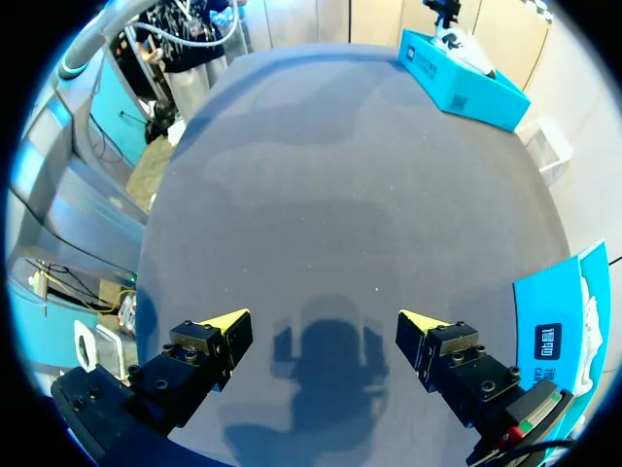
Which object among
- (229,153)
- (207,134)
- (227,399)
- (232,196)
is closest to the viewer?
(227,399)

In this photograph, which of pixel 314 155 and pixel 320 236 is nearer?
pixel 320 236

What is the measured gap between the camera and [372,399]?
0.617ft

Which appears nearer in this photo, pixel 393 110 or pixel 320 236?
pixel 320 236

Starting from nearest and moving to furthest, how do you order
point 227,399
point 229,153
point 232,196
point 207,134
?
point 227,399, point 232,196, point 229,153, point 207,134

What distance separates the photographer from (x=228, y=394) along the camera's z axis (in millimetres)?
191

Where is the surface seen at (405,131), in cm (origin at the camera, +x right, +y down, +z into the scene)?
(15.6, -20.7, 33.4)

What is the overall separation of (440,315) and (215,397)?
0.32 m

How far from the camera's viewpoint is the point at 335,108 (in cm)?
36.3

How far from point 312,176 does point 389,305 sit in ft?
0.69

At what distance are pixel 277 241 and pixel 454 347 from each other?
0.24 m

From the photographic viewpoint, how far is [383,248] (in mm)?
256

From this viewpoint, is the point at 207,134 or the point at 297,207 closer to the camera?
the point at 297,207

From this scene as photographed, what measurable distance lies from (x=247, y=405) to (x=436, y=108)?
26.77 inches

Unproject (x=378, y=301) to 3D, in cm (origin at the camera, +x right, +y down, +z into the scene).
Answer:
(6.5, 7.4, 23.3)

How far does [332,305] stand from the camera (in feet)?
0.76

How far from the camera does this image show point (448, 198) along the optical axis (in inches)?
11.00

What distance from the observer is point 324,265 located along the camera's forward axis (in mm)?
251

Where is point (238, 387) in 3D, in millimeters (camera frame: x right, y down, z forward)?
(-111, 191, 196)

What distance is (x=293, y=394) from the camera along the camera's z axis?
0.19 meters

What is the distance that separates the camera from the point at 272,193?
291mm

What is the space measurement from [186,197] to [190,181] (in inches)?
1.48

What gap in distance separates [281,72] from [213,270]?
1.910 ft
